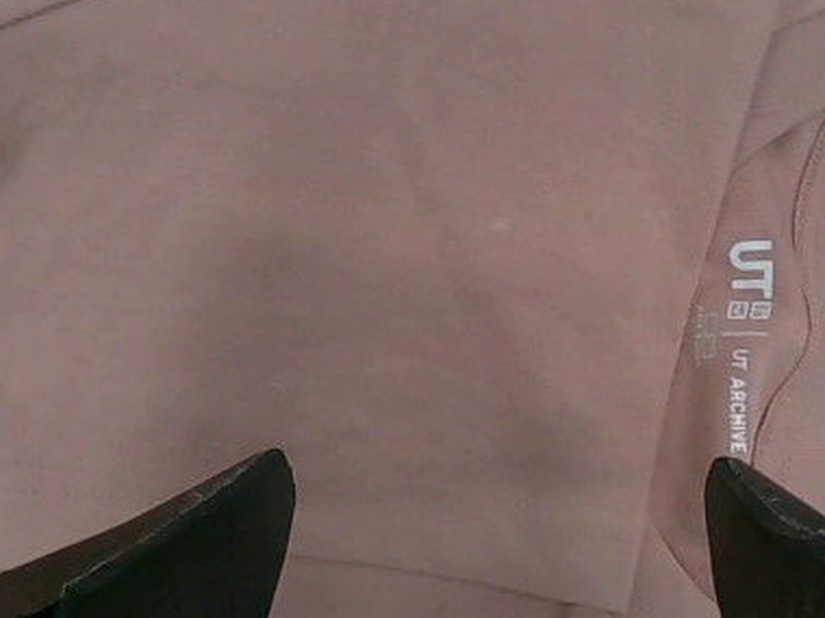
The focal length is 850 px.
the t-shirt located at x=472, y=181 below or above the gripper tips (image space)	Above.
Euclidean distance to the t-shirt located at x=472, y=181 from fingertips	8.9 cm.
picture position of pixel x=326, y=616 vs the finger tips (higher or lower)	Lower.
